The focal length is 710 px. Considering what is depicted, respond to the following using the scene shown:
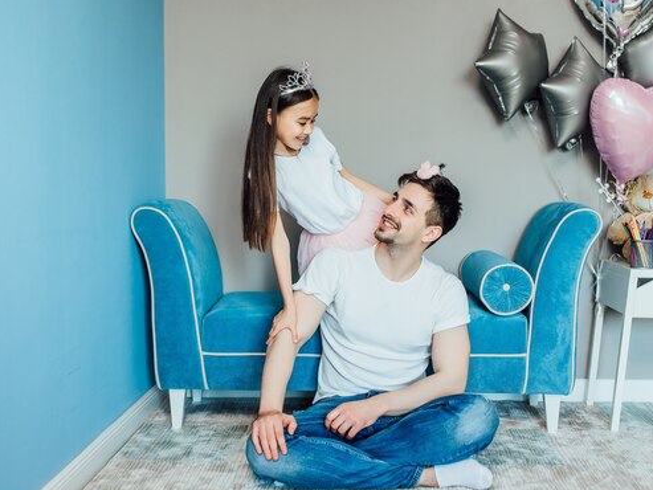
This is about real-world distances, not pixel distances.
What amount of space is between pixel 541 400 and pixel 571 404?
0.40ft

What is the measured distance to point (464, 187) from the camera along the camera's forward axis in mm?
2836

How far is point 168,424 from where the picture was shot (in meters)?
2.53

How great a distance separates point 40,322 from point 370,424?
883 millimetres

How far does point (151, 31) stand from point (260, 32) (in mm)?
417

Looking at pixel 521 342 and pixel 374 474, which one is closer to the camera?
pixel 374 474

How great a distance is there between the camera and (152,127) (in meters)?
2.72

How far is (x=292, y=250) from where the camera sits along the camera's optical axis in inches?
114

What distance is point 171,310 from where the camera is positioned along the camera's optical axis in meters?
2.41

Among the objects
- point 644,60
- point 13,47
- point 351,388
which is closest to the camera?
point 13,47

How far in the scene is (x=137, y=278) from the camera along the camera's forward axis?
2.49 m

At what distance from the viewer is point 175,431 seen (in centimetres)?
246

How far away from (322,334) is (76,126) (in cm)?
95

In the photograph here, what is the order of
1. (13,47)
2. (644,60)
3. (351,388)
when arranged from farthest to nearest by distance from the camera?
(644,60), (351,388), (13,47)

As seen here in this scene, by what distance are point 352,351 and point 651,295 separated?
43.4 inches

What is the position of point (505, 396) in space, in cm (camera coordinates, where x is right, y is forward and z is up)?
(71, 282, -60)

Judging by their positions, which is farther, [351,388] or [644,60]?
[644,60]

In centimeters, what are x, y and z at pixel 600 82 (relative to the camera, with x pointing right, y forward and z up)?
(99, 256, 59)

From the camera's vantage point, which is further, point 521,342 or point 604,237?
point 604,237

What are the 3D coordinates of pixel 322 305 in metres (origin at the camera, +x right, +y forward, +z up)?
(-0.01, 2.13, -0.18)

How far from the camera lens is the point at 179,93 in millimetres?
2865

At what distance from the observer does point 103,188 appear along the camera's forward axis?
218 centimetres

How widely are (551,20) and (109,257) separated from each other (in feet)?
6.18
